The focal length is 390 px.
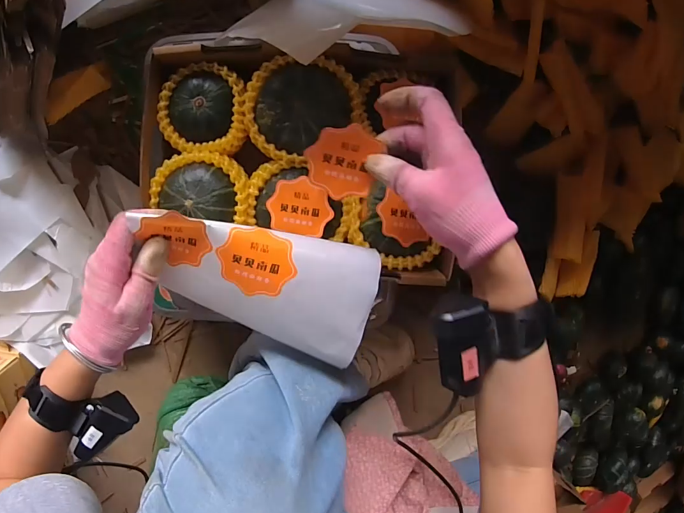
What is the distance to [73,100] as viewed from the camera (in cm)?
42.0

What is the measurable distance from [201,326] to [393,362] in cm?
28.7

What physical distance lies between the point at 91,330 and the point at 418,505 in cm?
45.1

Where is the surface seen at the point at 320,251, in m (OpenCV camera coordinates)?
(-0.017, -0.004, 0.304)

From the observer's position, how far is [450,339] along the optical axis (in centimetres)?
25.6

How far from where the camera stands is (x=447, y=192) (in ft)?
0.810

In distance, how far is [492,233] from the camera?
0.245 metres

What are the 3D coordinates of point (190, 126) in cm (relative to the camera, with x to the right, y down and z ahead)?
(-14.1, -12.9, 34.5)

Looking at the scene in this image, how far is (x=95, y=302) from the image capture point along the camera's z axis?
0.810ft

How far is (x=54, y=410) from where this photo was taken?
239mm

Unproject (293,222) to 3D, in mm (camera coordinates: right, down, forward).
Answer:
(-45, -31, 362)

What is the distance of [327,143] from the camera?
0.920 feet

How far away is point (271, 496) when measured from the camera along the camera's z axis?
0.583ft

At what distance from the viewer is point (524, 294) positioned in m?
0.261

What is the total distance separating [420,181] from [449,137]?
38 millimetres

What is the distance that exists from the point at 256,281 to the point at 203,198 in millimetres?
106
